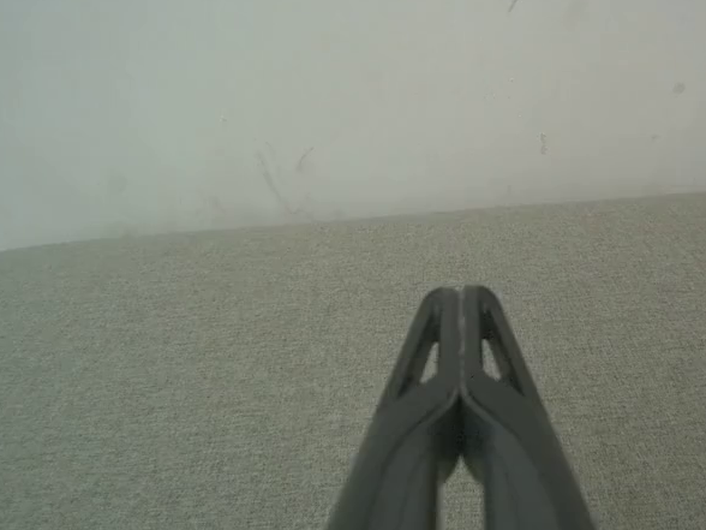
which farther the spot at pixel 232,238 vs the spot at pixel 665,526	the spot at pixel 232,238
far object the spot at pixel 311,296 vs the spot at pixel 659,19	the spot at pixel 659,19
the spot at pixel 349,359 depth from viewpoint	0.308 meters
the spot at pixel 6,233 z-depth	0.664 meters
